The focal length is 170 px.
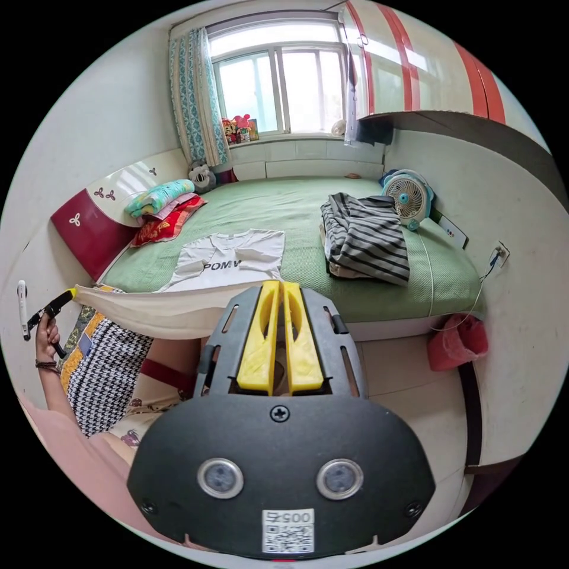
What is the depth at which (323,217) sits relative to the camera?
0.60m

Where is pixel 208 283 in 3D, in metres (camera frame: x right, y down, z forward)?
(-0.307, -0.016, 0.610)

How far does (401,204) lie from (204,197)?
1.71 meters

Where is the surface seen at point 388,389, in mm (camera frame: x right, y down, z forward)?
(571, 568, 720)

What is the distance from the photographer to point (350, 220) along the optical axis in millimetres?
504

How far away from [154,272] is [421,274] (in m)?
1.23

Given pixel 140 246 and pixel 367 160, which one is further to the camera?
pixel 367 160

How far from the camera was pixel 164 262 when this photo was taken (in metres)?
0.75

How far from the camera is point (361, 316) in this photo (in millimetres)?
549

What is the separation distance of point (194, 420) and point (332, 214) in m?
0.64

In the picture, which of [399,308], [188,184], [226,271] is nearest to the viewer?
[399,308]

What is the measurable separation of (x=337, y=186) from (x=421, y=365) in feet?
5.09

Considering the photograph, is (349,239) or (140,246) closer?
(349,239)

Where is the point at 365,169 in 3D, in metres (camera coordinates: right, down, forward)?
(0.931, -1.381, 1.516)

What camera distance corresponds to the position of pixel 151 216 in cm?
92.2

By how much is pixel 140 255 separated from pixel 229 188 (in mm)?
1137

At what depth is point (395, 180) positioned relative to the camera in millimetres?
677

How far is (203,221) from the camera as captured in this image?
40.18 inches

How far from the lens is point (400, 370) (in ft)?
2.53

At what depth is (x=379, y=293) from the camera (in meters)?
0.52

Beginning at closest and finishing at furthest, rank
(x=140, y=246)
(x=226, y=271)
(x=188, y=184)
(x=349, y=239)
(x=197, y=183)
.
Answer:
1. (x=349, y=239)
2. (x=226, y=271)
3. (x=140, y=246)
4. (x=188, y=184)
5. (x=197, y=183)

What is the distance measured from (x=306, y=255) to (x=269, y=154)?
63.51 inches

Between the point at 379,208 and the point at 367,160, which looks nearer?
the point at 379,208
